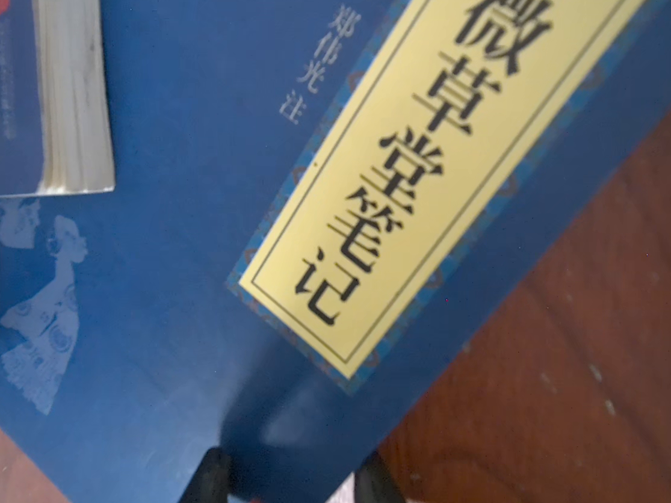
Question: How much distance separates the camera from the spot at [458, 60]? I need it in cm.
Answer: ~7 cm

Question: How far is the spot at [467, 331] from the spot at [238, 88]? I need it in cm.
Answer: ~6 cm

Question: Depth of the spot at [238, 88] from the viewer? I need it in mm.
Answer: ~82 mm

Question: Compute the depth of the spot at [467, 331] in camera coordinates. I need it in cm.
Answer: ~8 cm

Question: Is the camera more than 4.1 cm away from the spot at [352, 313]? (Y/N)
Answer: Y

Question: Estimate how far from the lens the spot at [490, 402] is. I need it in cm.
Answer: ~9 cm

